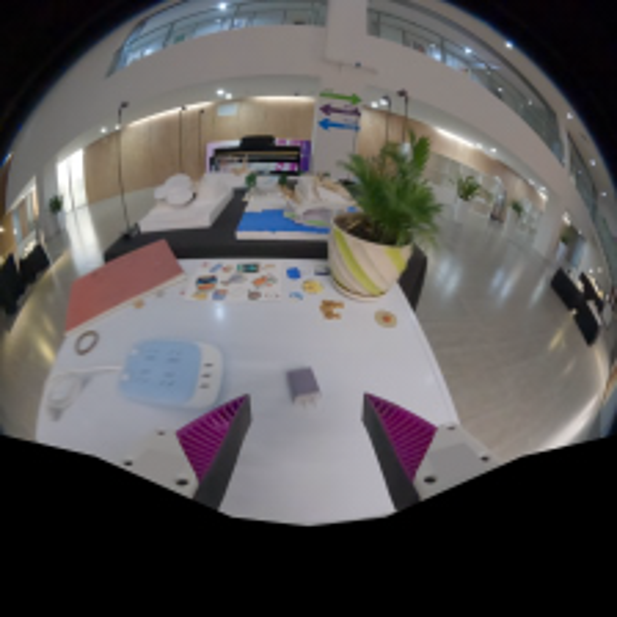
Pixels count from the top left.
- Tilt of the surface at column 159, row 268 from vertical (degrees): 87 deg
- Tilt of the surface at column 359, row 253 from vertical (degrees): 2 deg
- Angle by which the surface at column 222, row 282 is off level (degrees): 2 deg
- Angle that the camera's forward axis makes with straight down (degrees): 50 deg
